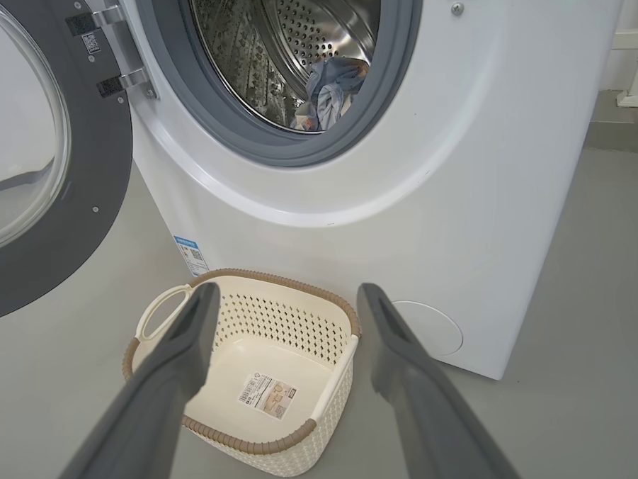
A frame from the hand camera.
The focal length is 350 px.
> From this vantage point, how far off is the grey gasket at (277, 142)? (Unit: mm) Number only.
437
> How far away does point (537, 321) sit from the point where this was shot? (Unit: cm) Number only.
55.4
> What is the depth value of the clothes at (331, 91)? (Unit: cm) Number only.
49.4
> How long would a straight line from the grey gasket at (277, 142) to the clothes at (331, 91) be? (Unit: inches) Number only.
4.9
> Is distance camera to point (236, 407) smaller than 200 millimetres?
no
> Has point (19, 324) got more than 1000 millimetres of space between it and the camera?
no
